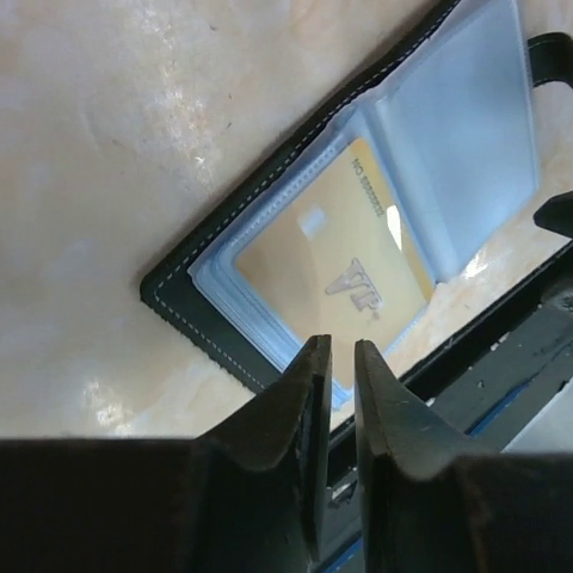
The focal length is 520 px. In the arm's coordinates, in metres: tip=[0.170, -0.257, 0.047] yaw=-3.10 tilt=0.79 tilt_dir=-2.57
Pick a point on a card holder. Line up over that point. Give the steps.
Card holder: at (410, 122)
Spot straight below the gripper: (290, 319)
Offset right in the picture ≈ 0.047 m
Offset up in the picture ≈ 0.056 m
Picture right, in the arm's axes = (cos(yaw), sin(yaw)) = (cos(-3.10), sin(-3.10)) = (-0.999, -0.042)
Picture up, in the arm's axes = (-sin(yaw), cos(yaw)) = (0.042, -0.999)
Move = offset right × picture right + offset up × picture up = 0.047 × (-0.999, -0.042) + 0.056 × (0.042, -0.999) = (-0.045, -0.058) m
Target = tip + move = (0.170, -0.257) + (-0.045, -0.058) = (0.125, -0.315) m
Distance to move = √((-0.045)² + (-0.058)²) = 0.073 m
Lined up to begin with (within 0.02 m)? 0.073 ≥ 0.02, so no
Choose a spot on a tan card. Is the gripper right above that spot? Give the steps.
Tan card: at (332, 267)
Spot straight below the gripper: (290, 319)
Offset right in the picture ≈ 0.017 m
Offset up in the picture ≈ 0.013 m
Picture right, in the arm's axes = (cos(yaw), sin(yaw)) = (cos(-3.10), sin(-3.10)) = (-0.999, -0.042)
Picture up, in the arm's axes = (-sin(yaw), cos(yaw)) = (0.042, -0.999)
Move = offset right × picture right + offset up × picture up = 0.017 × (-0.999, -0.042) + 0.013 × (0.042, -0.999) = (-0.016, -0.014) m
Target = tip + move = (0.170, -0.257) + (-0.016, -0.014) = (0.154, -0.271) m
Distance to move = √((-0.016)² + (-0.014)²) = 0.021 m
Lined up (within 0.02 m)? 0.021 ≥ 0.02, so no
